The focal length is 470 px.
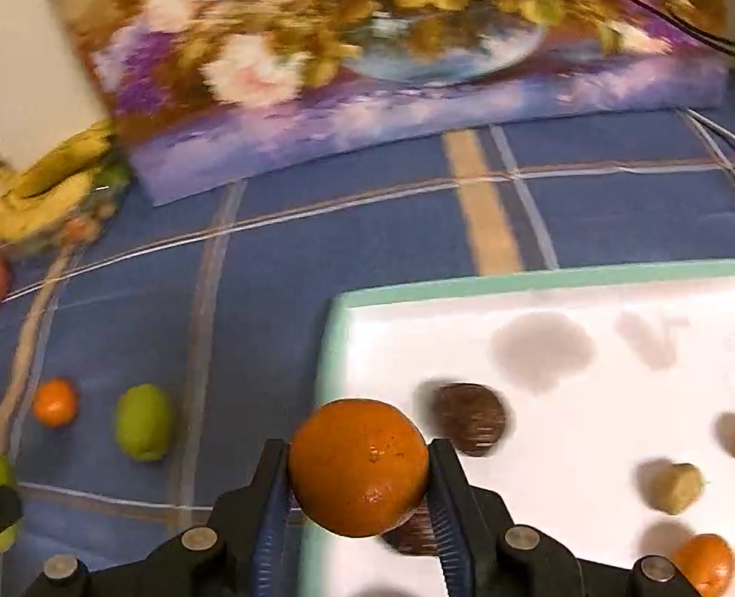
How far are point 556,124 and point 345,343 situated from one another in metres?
0.267

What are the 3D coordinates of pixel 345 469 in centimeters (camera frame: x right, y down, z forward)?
(-0.5, 3.8, 9.8)

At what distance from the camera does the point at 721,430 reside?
7.50 inches

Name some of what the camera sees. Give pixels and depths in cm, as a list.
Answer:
- white tray (573, 284): 24.6 cm
- small orange fruit (705, 564): 13.7 cm

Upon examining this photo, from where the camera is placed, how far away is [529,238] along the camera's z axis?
288 millimetres

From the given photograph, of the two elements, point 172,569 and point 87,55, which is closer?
point 172,569

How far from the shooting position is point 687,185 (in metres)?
0.291

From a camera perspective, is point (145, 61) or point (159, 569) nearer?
point (159, 569)

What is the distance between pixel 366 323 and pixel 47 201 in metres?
0.378

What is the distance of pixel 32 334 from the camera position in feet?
1.237

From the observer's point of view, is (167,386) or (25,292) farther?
(25,292)

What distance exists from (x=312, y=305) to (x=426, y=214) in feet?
0.339

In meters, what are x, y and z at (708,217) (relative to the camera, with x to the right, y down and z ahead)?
(0.250, -0.064, 0.271)

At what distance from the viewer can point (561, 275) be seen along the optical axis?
9.55 inches

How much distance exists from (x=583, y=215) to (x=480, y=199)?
7.5 centimetres

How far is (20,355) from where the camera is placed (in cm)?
36.4

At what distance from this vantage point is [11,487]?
16.0 centimetres

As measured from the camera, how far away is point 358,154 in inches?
15.46
